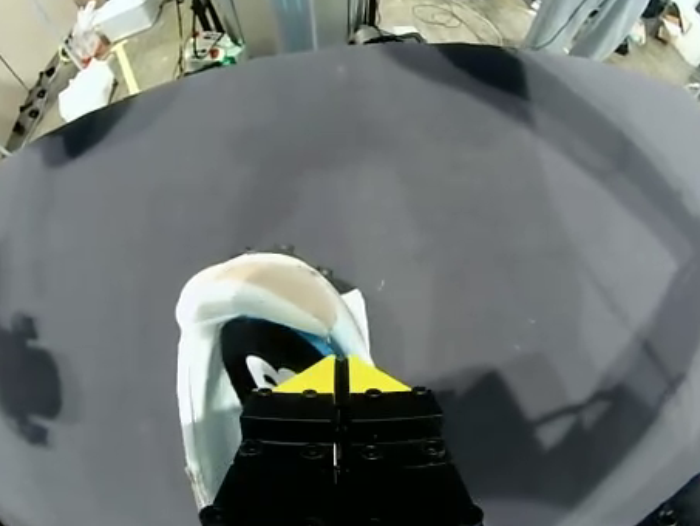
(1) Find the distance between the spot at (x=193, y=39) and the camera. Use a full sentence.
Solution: From the lens, the spot at (x=193, y=39) is about 76.9 cm away.
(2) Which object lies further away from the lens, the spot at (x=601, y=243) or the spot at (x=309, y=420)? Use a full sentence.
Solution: Of the spot at (x=601, y=243) and the spot at (x=309, y=420), the more remote from the camera is the spot at (x=601, y=243).
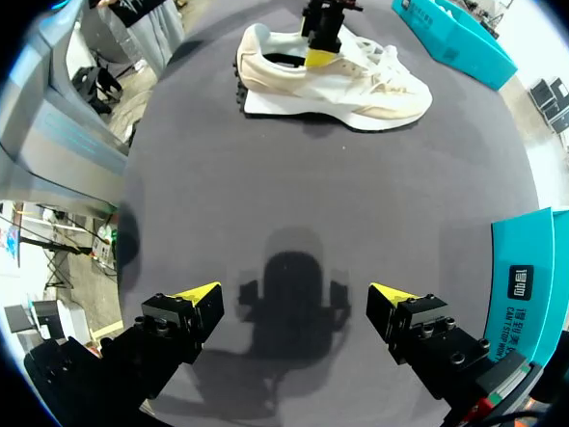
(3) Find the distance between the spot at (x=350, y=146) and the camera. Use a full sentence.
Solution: From the lens, the spot at (x=350, y=146) is about 25.2 cm away.
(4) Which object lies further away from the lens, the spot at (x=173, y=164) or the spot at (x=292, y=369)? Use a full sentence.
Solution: Of the spot at (x=173, y=164) and the spot at (x=292, y=369), the more remote from the camera is the spot at (x=173, y=164).
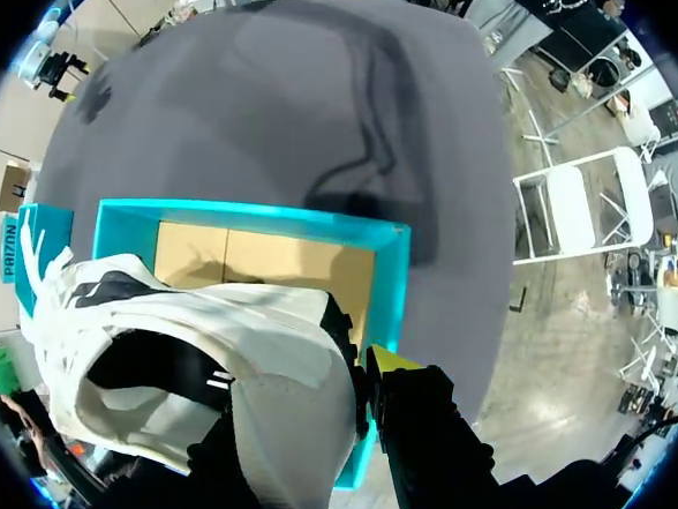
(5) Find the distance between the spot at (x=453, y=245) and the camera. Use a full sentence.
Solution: From the lens, the spot at (x=453, y=245) is about 33.3 cm away.
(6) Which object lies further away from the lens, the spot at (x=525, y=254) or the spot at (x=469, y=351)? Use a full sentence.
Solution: Of the spot at (x=525, y=254) and the spot at (x=469, y=351), the more remote from the camera is the spot at (x=525, y=254).
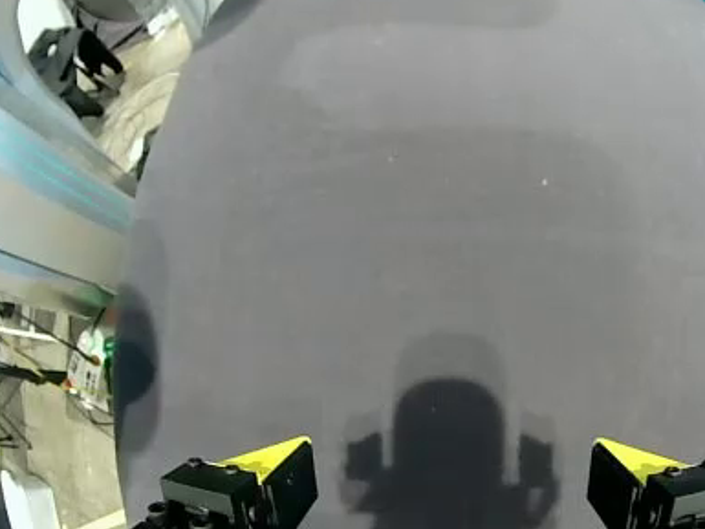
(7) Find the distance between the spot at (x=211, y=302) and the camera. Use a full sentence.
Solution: From the lens, the spot at (x=211, y=302) is about 27.9 cm away.
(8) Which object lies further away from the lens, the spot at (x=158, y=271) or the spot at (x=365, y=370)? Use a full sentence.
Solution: Of the spot at (x=158, y=271) and the spot at (x=365, y=370), the more remote from the camera is the spot at (x=158, y=271).
